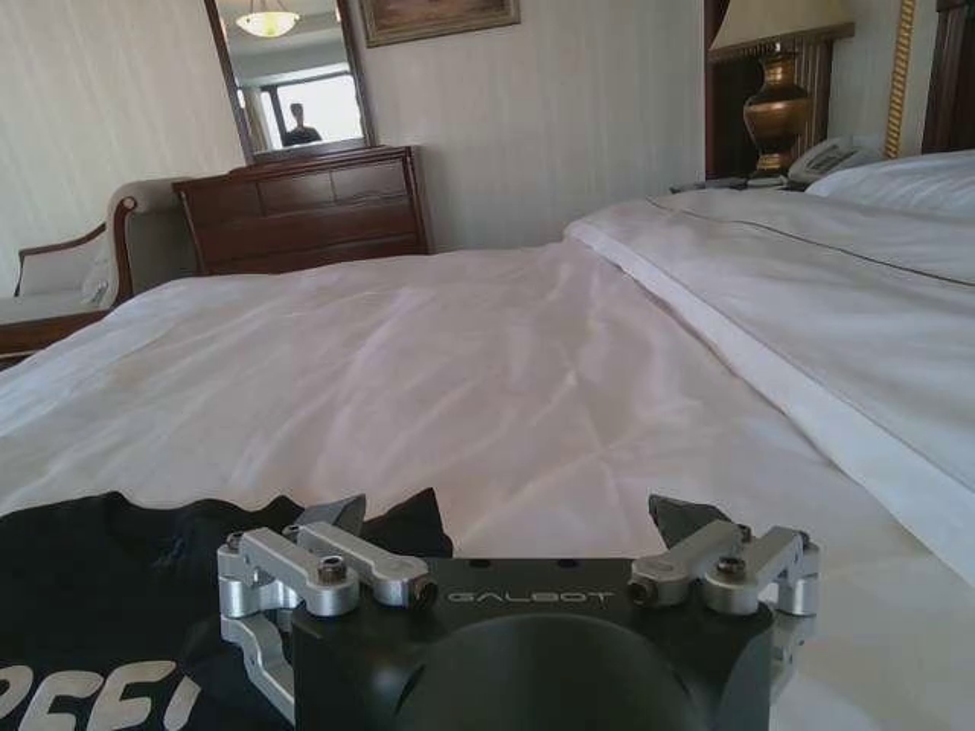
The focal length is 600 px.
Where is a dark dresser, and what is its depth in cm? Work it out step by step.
Pixel: (271, 217)
Opposite edges: (191, 227), (421, 197)
Size in pixels = sqrt((421 - 191)^2 + (227 - 197)^2) = 232 px
Physical size: about 112.1 cm
Depth = focal length * physical size / size in pixels = 600 * 112.1 / 232 = 289.9 cm
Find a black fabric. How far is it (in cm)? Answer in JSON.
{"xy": [107, 579], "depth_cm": 41.9}
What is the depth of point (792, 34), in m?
1.780
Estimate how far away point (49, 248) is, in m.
3.264
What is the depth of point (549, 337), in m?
0.729
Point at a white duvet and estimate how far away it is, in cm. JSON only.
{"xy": [546, 387], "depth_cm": 60.3}
